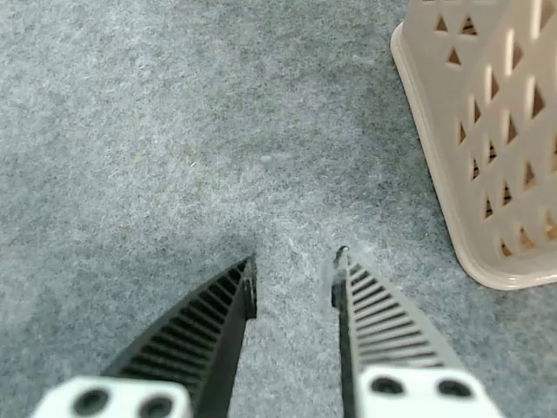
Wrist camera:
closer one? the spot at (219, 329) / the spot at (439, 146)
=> the spot at (219, 329)
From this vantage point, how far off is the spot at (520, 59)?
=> 10.8 cm
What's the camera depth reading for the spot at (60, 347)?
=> 17.6 cm
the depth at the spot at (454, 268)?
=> 17.0 cm
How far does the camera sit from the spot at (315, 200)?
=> 18.4 cm
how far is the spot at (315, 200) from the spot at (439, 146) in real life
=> 5.9 cm
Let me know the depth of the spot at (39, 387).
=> 17.1 cm
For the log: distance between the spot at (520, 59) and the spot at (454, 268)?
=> 9.2 cm
